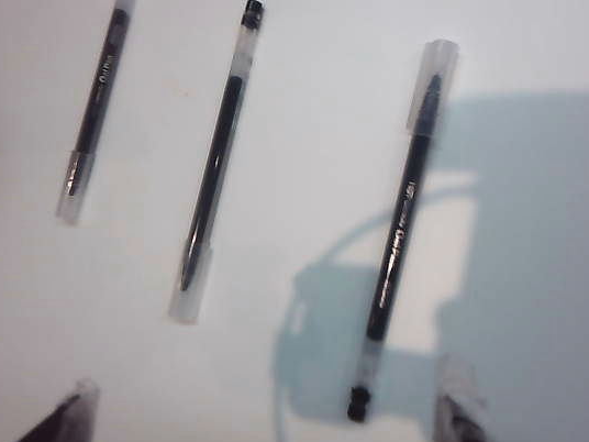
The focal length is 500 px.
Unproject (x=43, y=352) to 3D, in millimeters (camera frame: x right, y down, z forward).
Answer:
(-139, 72, 283)

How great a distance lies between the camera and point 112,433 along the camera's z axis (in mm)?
260

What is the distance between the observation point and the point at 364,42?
21.2cm

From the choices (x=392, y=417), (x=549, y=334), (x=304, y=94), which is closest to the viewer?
(x=549, y=334)

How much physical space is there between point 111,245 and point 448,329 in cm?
17.4

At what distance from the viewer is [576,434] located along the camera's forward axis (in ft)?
0.56

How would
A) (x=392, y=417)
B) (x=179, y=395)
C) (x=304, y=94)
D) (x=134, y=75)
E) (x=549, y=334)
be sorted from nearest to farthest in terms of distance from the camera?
(x=549, y=334), (x=392, y=417), (x=304, y=94), (x=179, y=395), (x=134, y=75)

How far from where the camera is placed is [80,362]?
0.27 metres

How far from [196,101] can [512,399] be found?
0.622 ft

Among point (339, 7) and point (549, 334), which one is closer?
point (549, 334)

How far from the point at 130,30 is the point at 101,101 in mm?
41

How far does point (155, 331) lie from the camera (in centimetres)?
25.1

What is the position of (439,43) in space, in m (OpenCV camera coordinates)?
(0.058, -0.071, 0.198)

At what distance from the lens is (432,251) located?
19.6 centimetres

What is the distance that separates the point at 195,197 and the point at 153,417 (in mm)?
109

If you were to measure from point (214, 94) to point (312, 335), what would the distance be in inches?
4.86

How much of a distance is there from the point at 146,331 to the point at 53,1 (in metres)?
0.20

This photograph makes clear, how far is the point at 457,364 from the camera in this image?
0.623 ft

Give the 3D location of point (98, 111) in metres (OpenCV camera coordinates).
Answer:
(-0.105, -0.059, 0.271)

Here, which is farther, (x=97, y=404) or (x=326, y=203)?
(x=97, y=404)

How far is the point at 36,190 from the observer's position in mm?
292

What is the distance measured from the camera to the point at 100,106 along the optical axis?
0.27 meters

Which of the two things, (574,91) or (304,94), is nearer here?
(574,91)
